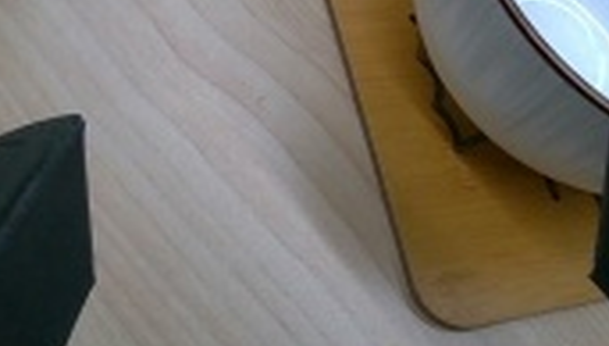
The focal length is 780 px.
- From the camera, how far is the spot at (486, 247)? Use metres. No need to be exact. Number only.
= 0.21
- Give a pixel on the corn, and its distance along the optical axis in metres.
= can't see any corn
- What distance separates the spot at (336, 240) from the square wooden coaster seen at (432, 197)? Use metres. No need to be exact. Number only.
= 0.03
